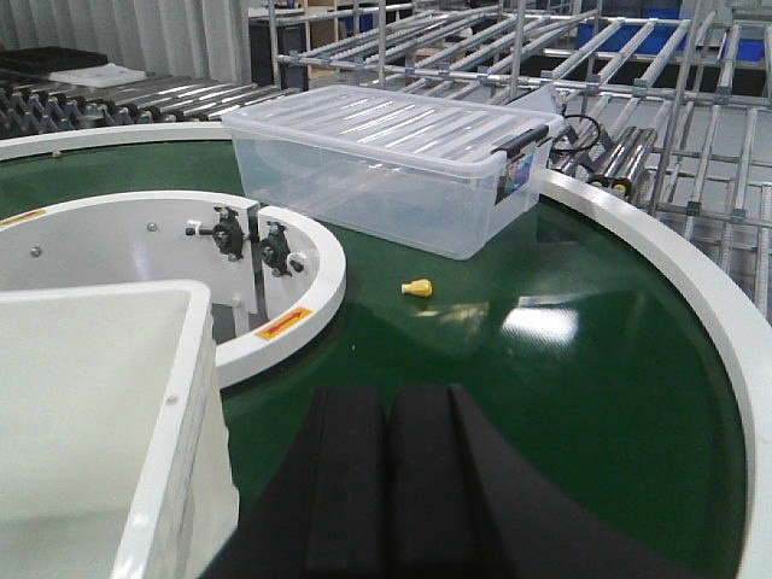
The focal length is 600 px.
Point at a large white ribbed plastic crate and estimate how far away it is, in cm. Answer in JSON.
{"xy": [408, 169], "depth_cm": 99.8}
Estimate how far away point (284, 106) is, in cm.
134.4
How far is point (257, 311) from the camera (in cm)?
125.2
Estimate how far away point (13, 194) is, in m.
1.396
